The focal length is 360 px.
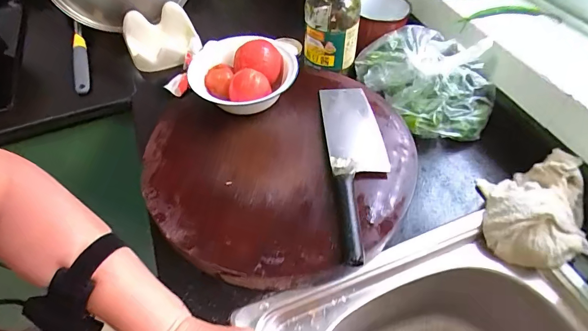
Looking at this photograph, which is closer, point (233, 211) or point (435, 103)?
point (233, 211)

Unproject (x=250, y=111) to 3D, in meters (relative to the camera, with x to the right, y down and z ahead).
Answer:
(-0.064, -0.079, 0.519)

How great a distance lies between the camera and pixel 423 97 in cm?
52.6

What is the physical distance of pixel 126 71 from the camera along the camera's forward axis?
0.791 meters

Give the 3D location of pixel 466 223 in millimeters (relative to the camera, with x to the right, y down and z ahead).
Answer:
(221, 74, 459)

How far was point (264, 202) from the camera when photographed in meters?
0.435

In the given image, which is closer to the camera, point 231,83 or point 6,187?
point 6,187

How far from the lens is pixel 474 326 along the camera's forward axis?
1.719 ft

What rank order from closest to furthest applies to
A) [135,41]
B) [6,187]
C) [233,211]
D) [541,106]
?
[6,187] < [233,211] < [541,106] < [135,41]

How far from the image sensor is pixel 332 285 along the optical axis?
1.347ft

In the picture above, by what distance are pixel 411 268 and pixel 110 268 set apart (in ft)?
1.093

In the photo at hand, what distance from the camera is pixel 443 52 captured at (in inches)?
20.86

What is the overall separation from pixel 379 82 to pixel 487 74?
15.7 cm

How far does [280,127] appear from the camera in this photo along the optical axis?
49.8cm

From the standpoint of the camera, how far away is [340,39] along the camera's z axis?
564 millimetres

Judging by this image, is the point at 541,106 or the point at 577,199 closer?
the point at 577,199

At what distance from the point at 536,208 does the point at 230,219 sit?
0.362 metres

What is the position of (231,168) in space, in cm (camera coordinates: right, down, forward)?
(-8.1, 0.4, 46.0)

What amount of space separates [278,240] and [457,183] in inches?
10.52

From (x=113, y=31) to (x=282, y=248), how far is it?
1.966 ft

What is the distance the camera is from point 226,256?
0.394 m

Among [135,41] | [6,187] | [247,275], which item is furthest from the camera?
[135,41]

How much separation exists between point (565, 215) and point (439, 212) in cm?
13.8
